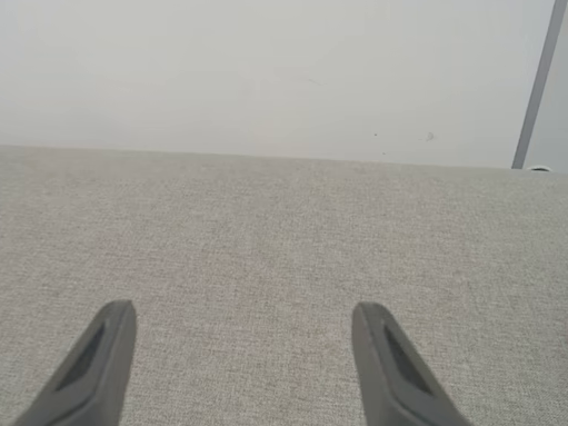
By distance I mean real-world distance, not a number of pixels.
Q: How far from pixel (51, 127) is pixel (561, 154)?
A: About 66 cm, straight-line.
Q: Report the depth value at pixel (344, 154).
A: It's about 71 cm away.
Q: How far is pixel (298, 301) from where the picture was taken?
A: Close to 31 cm.
